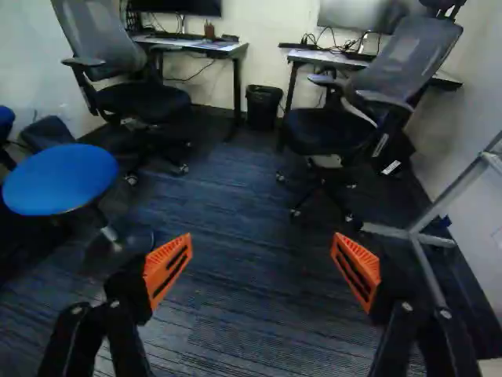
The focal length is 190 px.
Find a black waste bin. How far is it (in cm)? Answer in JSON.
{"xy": [263, 98], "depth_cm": 186.7}
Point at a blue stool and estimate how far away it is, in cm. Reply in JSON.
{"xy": [65, 178], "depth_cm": 58.6}
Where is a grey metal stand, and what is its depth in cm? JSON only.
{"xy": [460, 184], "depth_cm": 81.8}
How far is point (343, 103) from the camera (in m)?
1.200
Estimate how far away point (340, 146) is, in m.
0.917
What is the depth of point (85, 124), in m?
1.644
